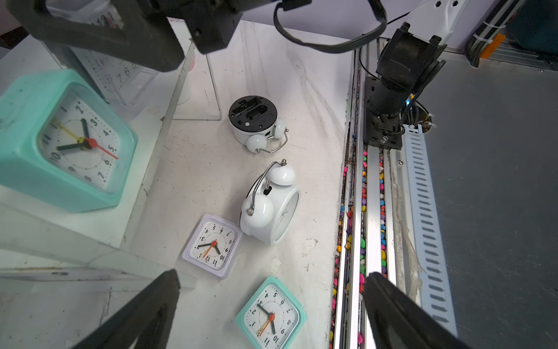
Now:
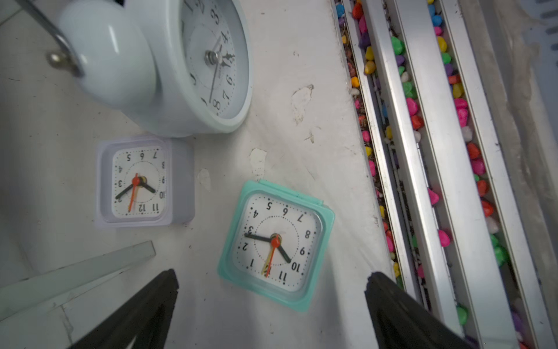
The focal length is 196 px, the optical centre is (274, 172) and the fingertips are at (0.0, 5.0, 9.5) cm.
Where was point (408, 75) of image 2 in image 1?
[364, 261]
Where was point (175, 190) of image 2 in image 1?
[231, 260]
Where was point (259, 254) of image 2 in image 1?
[259, 320]
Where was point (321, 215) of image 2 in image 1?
[300, 315]
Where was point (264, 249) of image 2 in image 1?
[263, 319]
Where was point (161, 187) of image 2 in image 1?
[223, 253]
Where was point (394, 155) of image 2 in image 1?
[347, 302]
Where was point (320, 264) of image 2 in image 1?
[289, 343]
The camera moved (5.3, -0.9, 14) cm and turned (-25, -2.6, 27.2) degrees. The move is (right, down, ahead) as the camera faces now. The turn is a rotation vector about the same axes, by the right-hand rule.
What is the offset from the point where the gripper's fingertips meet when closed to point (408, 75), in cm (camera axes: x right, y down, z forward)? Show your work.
Same point in image 1: (364, 261)
Lens distortion: small, but non-square pixels can throw off triangulation
Depth ≈ 14.9 cm
Right of the camera ≈ 10.2 cm
Down from the camera ≈ -6.9 cm
Offset = (right, down, depth) - fingertips = (10.2, -6.9, 14.9) - (0.0, 5.0, 9.5) = (10.2, -11.9, 5.4) cm
Would closing now pinch that exact spot? no
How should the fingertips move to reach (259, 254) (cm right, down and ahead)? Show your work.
Same point in image 1: (259, 320)
Lens distortion: small, but non-square pixels can throw off triangulation
Depth ≈ 12.7 cm
Right of the camera ≈ -1.0 cm
Down from the camera ≈ 5.0 cm
Offset = (right, down, depth) - fingertips = (-1.0, 5.0, 12.7) - (0.0, 5.0, 9.5) = (-1.0, 0.0, 3.2) cm
Would closing now pinch that exact spot? no
